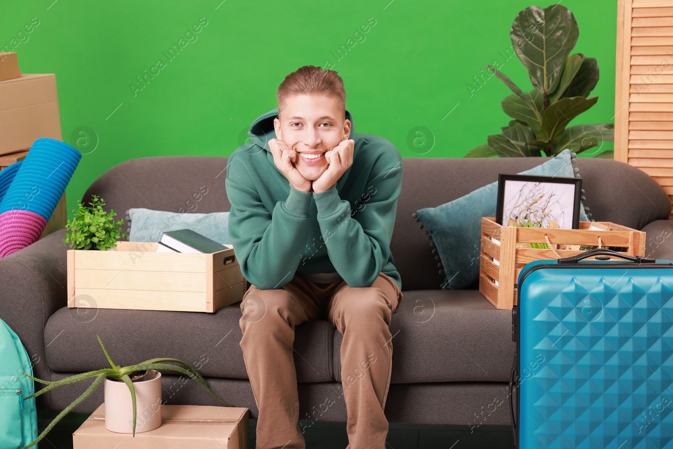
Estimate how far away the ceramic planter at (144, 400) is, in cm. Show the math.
Edges: (147, 370), (147, 431)
Actual size: about 14.7 cm
Size in the image = 431 - 370 = 61 px
Focal length: about 1490 px
Depth = focal length * actual size / size in the image = 1490 * 14.7 / 61 = 359.1 cm
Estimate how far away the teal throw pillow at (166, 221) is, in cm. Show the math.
Edges: (127, 224), (227, 227)
Actual size: about 28.2 cm
Size in the image = sqrt((227 - 127)^2 + (227 - 224)^2) = 100 px
Depth = focal length * actual size / size in the image = 1490 * 28.2 / 100 = 420.2 cm
